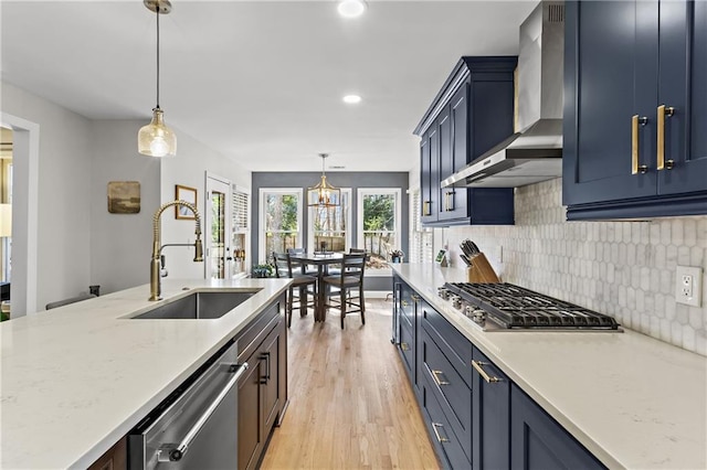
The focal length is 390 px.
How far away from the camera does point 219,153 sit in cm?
551

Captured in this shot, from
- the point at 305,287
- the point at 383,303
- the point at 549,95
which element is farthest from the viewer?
the point at 383,303

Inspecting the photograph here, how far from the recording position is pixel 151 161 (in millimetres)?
3943

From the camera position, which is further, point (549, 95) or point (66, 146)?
point (66, 146)

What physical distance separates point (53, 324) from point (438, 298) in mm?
1778

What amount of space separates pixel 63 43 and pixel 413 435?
125 inches

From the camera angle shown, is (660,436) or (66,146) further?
(66,146)

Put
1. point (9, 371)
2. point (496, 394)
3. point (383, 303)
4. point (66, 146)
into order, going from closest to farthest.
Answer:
point (9, 371), point (496, 394), point (66, 146), point (383, 303)

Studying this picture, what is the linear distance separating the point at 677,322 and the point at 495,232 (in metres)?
1.80

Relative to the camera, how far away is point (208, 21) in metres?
2.06

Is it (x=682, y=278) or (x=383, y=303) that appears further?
(x=383, y=303)

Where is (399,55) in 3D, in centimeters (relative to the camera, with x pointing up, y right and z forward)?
(111, 28, 243)

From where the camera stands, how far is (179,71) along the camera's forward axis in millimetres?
2678

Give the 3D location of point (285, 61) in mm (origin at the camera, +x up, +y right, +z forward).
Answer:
(1117, -436, 2521)

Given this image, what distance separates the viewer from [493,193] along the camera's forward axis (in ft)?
8.76

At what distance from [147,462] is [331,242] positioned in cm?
650

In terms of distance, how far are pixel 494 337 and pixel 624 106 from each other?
83 cm

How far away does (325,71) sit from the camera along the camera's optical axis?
2.67 metres

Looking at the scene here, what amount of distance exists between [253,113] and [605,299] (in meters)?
3.14

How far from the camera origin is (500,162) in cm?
171

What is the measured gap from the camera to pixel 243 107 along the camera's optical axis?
3477 mm

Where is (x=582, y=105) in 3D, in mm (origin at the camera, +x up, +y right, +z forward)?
(425, 751, 1287)

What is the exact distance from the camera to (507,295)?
6.82ft
